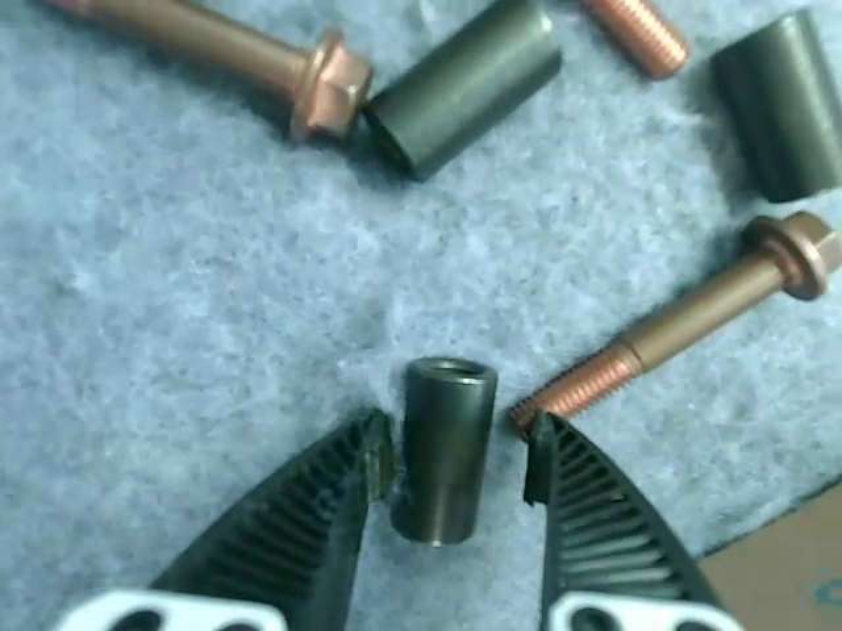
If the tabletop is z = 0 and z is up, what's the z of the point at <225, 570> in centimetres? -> About 4.2 cm.
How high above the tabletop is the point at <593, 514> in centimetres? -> About 3.8 cm.
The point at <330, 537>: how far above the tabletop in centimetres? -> About 3.4 cm.
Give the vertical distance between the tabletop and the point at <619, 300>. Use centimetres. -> About 0.0 cm.
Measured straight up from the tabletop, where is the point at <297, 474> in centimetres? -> About 2.2 cm.
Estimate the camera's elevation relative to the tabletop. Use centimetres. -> About 12.0 cm.
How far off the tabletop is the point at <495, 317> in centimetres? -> About 0.0 cm.
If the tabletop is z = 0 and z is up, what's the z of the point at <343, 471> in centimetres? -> About 2.0 cm.
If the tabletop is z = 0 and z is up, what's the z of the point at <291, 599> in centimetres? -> About 4.6 cm.
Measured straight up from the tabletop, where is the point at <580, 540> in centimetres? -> About 4.3 cm.
